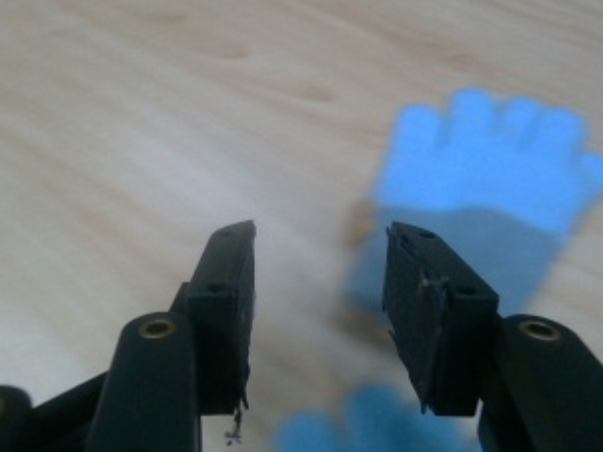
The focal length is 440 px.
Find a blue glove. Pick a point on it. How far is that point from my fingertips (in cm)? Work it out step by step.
Where the fingertips would meet: pixel (312, 265), depth ~ 11.2 cm
Blue glove: pixel (395, 445), depth ~ 13.5 cm
Ahead = object depth - fingertip depth = 13.5 - 11.2 = 2.3 cm
Right of the fingertips ~ 2.8 cm
Down from the fingertips ~ 5.8 cm
Distance = sqrt(ahead**2 + right**2 + down**2) = sqrt(2.3**2 + 2.8**2 + 5.8**2) = 6.8 cm
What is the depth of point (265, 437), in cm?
13.7
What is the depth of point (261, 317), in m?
0.155
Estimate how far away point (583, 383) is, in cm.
5.8
